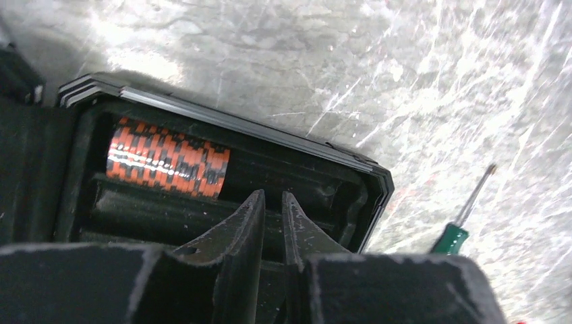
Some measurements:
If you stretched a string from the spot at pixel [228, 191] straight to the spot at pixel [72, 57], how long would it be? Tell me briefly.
~0.134 m
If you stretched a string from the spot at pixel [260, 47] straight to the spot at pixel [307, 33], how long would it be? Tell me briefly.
~0.037 m
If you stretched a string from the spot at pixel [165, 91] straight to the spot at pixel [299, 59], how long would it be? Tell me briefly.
~0.099 m
